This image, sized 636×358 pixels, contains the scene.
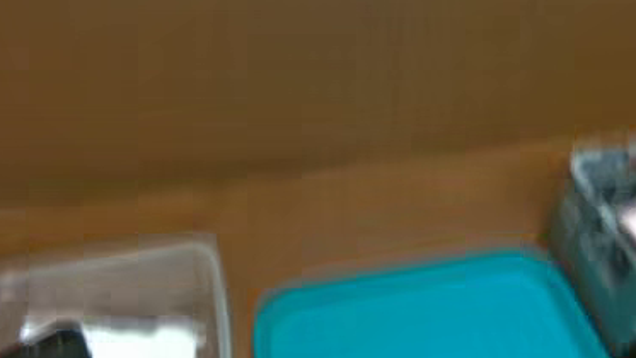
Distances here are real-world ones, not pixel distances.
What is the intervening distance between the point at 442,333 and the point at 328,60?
0.295 metres

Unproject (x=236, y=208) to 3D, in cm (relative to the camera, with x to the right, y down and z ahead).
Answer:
(-9.2, 3.4, 64.4)

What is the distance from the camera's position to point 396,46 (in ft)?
1.891

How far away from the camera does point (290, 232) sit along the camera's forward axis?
2.015ft

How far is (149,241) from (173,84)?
0.171m

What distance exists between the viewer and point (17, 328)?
50.6 cm

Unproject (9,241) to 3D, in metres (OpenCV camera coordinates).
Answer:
(-0.333, 0.067, 0.625)

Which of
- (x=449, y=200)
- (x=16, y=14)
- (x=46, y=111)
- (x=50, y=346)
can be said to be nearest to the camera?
(x=50, y=346)

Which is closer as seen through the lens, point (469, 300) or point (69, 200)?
point (469, 300)

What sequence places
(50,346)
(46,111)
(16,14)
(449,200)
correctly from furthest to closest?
(449,200) → (46,111) → (16,14) → (50,346)

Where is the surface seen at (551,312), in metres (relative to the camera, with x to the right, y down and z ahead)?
(0.225, 0.129, 0.521)

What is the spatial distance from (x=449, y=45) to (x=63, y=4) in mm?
376

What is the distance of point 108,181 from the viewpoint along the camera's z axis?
66.1cm

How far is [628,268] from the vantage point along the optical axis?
45.1 centimetres

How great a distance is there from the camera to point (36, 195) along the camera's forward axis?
66.4 centimetres

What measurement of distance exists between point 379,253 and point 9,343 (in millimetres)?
354

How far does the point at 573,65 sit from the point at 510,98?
0.081m

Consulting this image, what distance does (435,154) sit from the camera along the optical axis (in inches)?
27.41

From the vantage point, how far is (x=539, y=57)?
0.610 m

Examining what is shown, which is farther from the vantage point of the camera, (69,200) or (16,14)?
(69,200)

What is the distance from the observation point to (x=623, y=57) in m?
0.625

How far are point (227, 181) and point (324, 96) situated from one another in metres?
0.163
